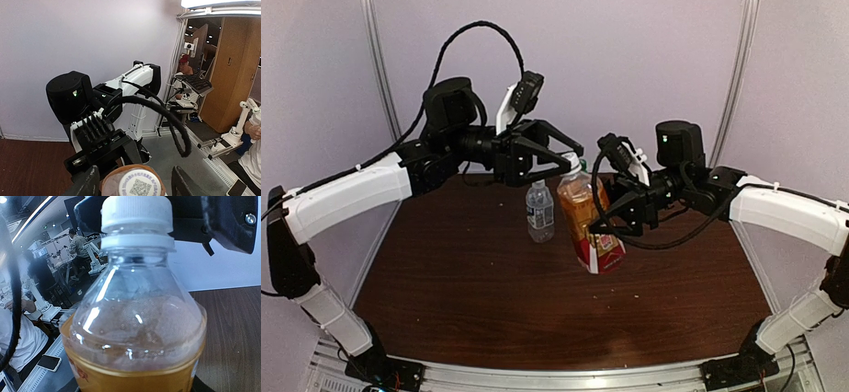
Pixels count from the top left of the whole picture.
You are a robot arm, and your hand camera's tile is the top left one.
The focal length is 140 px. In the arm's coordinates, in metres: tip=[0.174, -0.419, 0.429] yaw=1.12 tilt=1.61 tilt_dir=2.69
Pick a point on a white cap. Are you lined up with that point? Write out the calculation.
White cap: pixel (136, 186)
Going straight down, the gripper lands at: (135, 173)
Offset right in the image ≈ -0.001 m
Offset up in the image ≈ -0.017 m
Image right, in the arm's axes = (cos(yaw), sin(yaw)) = (cos(1.12), sin(1.12)) = (0.436, 0.900)
Image up, in the arm's axes = (-sin(yaw), cos(yaw)) = (-0.900, 0.436)
Move = offset right · image right + offset up · image up = -0.001 · (0.436, 0.900) + (-0.017) · (-0.900, 0.436) = (0.015, -0.008) m
New position = tip + move = (0.174, -0.419) + (0.015, -0.008) = (0.189, -0.427) m
Length of the move = √(0.015² + (-0.008)²) = 0.017 m
Lined up (within 0.02 m)? 0.017 < 0.02, so yes
